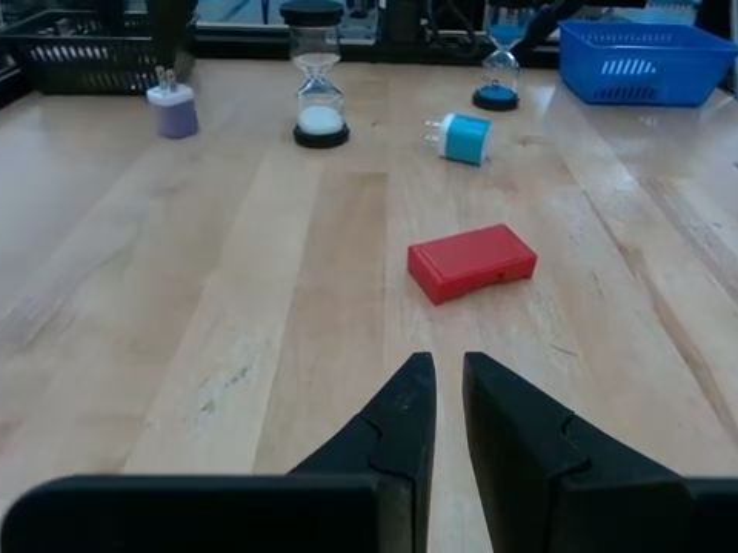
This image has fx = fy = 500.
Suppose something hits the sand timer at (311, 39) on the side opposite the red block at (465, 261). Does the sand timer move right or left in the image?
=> right
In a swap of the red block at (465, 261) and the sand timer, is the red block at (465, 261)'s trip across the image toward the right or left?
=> left
